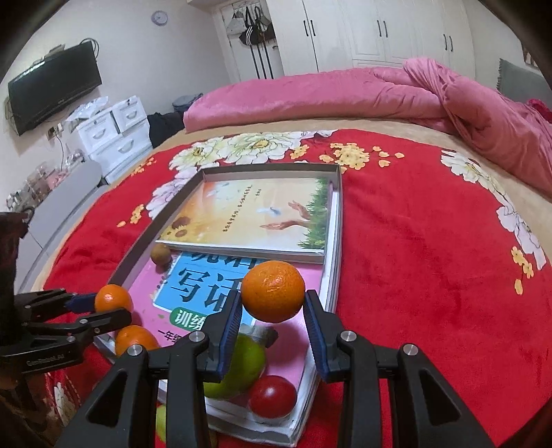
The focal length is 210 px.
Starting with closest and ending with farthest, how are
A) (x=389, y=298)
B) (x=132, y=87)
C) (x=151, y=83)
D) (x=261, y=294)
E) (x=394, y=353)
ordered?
(x=394, y=353)
(x=261, y=294)
(x=389, y=298)
(x=132, y=87)
(x=151, y=83)

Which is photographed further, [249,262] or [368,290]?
[249,262]

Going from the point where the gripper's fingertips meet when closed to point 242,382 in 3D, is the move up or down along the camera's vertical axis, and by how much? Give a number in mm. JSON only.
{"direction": "down", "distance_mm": 47}

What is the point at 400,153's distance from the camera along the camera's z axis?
0.279 metres

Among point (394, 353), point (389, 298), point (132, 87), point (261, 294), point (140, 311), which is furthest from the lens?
point (132, 87)

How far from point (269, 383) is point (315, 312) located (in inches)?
2.14

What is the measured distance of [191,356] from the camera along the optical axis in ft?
0.212

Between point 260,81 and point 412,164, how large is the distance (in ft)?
2.255

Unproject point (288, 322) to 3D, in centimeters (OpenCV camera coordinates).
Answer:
(1.2, 6.4, 15.9)

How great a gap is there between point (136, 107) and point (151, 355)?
66.13 inches

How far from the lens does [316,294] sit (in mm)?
110

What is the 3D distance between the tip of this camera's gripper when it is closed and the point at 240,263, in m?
0.086

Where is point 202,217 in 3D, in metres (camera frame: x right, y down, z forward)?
(-0.092, -0.031, 0.260)

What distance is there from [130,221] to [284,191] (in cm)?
25.8

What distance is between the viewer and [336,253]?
17.1 cm

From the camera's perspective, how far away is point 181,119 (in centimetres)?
137.6

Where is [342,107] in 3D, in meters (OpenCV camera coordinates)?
(0.192, -0.380, 0.488)

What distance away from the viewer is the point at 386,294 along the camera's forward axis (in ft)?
0.505

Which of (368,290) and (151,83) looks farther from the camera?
(151,83)

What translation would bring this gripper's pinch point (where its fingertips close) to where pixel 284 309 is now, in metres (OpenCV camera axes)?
(0.005, -0.001, -0.023)

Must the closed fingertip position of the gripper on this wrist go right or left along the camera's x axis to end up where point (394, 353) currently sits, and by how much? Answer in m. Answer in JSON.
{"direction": "right", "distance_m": 0.048}

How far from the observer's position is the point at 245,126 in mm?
587

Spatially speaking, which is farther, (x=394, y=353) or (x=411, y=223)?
(x=411, y=223)

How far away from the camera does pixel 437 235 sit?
0.173m

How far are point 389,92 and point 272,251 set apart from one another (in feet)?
1.950

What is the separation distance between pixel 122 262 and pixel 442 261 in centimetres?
34.0

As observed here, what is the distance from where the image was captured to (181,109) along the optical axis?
1.699m
